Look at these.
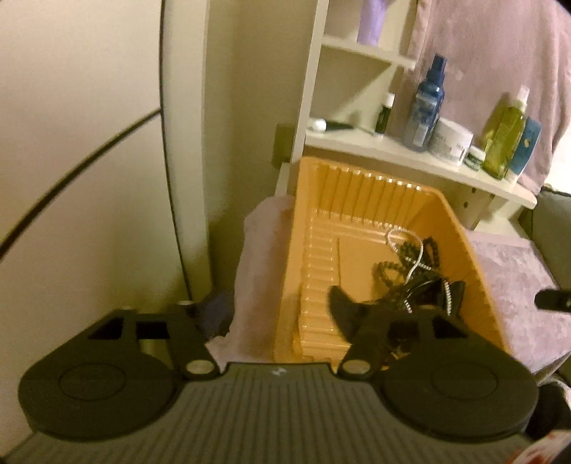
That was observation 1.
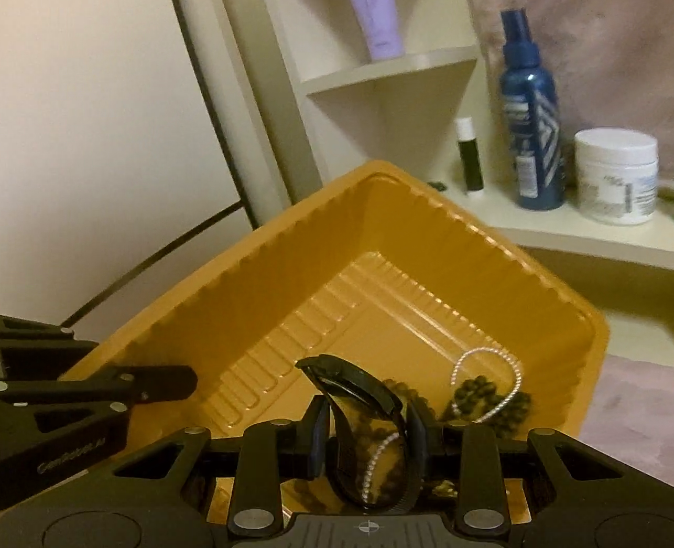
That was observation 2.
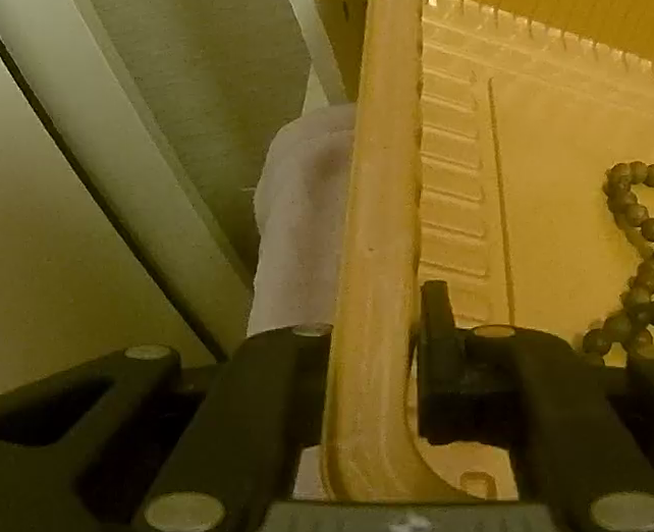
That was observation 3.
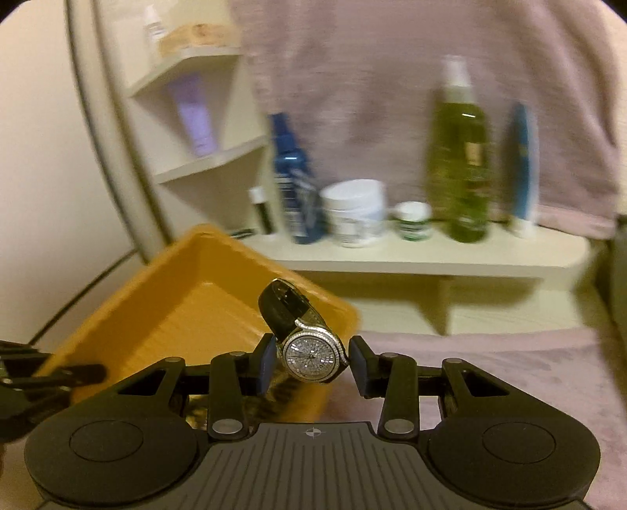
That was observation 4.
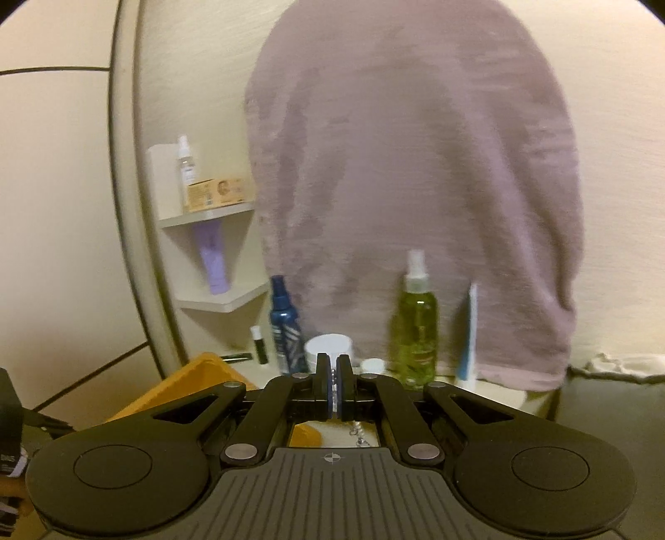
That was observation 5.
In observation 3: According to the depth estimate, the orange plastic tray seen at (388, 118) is 14.0 centimetres from the camera.
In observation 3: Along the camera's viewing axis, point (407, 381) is 11.0 centimetres out.
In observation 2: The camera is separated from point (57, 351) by 15.3 centimetres.
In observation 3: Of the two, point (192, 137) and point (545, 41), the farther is point (192, 137).
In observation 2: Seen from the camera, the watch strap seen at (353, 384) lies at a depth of 13.2 centimetres.
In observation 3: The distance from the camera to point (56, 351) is 47.9 centimetres.
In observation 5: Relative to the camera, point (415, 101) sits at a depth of 30.9 centimetres.
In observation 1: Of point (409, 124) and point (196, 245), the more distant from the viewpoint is point (196, 245).
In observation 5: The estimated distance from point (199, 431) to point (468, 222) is 34.4 centimetres.
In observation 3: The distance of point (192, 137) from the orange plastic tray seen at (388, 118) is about 42.8 centimetres.
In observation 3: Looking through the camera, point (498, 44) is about 27.8 centimetres away.
